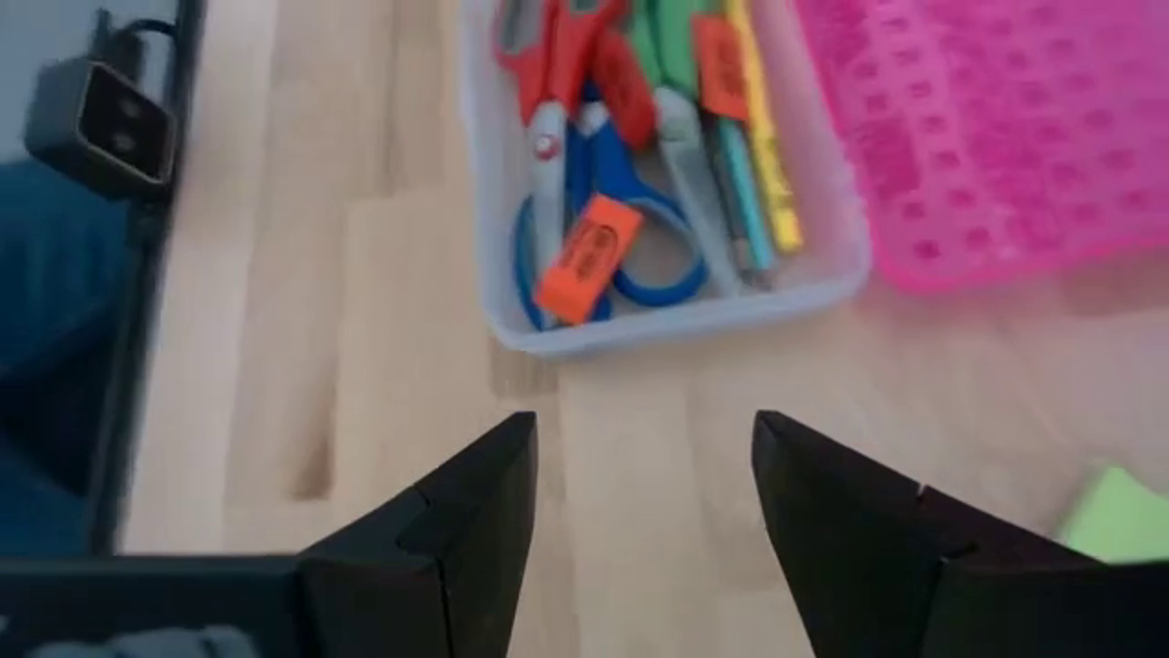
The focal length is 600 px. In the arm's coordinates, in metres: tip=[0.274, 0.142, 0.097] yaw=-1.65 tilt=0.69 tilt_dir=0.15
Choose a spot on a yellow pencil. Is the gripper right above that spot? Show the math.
Yellow pencil: at (760, 127)
Spot straight below the gripper: (673, 478)
Offset right in the image ≈ 0.041 m
Offset up in the image ≈ 0.137 m
Image right, in the arm's axes = (cos(yaw), sin(yaw)) = (cos(-1.65), sin(-1.65)) = (-0.079, -0.997)
Image up, in the arm's axes = (-sin(yaw), cos(yaw)) = (0.997, -0.079)
Move = offset right * image right + offset up * image up = 0.041 * (-0.079, -0.997) + 0.137 * (0.997, -0.079) = (0.133, -0.052) m
New position = tip + move = (0.274, 0.142) + (0.133, -0.052) = (0.407, 0.090) m
Length of the move = sqrt(0.133^2 + (-0.052)^2) = 0.143 m
Lined up (within 0.02 m)? 0.143 >= 0.02, so no
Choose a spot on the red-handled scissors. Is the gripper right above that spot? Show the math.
Red-handled scissors: at (545, 28)
Spot straight below the gripper: (673, 478)
Offset right in the image ≈ -0.046 m
Offset up in the image ≈ 0.192 m
Image right, in the arm's axes = (cos(yaw), sin(yaw)) = (cos(-1.65), sin(-1.65)) = (-0.079, -0.997)
Image up, in the arm's axes = (-sin(yaw), cos(yaw)) = (0.997, -0.079)
Move = offset right * image right + offset up * image up = -0.046 * (-0.079, -0.997) + 0.192 * (0.997, -0.079) = (0.195, 0.031) m
New position = tip + move = (0.274, 0.142) + (0.195, 0.031) = (0.469, 0.173) m
Length of the move = sqrt(0.195^2 + 0.031^2) = 0.197 m
Lined up (within 0.02 m)? 0.197 >= 0.02, so no
